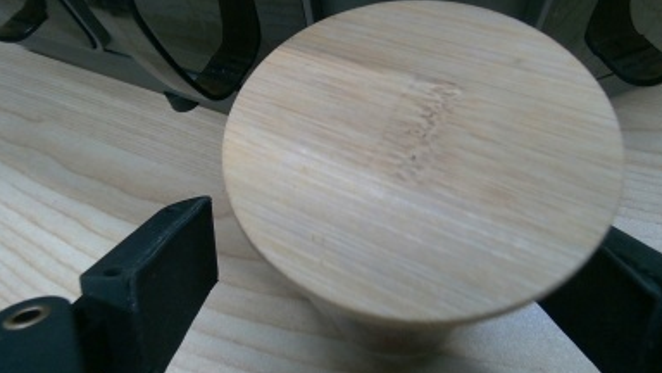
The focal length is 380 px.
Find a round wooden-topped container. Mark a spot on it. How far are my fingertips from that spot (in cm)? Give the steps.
Where the fingertips would meet: at (363, 211), depth ≈ 11.2 cm
Round wooden-topped container: at (424, 152), depth ≈ 6.2 cm
Ahead = object depth - fingertip depth = 6.2 - 11.2 = -5.0 cm
Right of the fingertips ≈ 0.6 cm
Down from the fingertips ≈ -1.3 cm
Total distance = sqrt(ahead^2 + right^2 + down^2) = sqrt((-5.0)^2 + 0.6^2 + (-1.3)^2) = 5.2 cm
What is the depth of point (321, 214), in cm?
5.9
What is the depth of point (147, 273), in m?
0.066
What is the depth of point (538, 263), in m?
0.052
